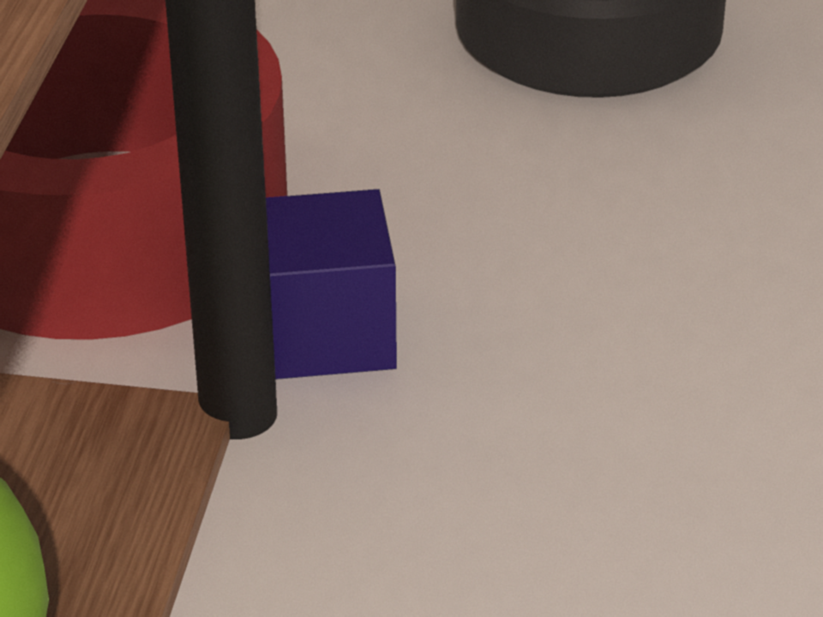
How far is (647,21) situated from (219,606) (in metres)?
0.25

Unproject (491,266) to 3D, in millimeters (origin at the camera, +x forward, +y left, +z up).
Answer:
(630, -23, 12)

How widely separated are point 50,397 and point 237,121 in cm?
10.6

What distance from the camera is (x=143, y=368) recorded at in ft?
1.95

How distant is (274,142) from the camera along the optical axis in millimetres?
614

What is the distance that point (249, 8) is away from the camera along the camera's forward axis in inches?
19.67

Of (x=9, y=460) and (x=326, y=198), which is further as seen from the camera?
(x=326, y=198)

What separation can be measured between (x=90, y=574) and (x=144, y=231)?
104 mm

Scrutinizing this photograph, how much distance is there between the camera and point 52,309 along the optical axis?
1.962ft

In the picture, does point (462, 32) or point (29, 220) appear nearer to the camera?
point (29, 220)

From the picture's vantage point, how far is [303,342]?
583mm

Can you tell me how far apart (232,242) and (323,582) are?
8.4 centimetres

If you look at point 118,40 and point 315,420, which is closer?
point 315,420

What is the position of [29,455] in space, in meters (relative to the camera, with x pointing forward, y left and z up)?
(0.557, 0.096, -0.037)

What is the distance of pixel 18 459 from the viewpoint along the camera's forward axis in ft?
1.82

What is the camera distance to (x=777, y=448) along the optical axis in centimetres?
56.7

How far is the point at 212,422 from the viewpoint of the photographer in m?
0.57
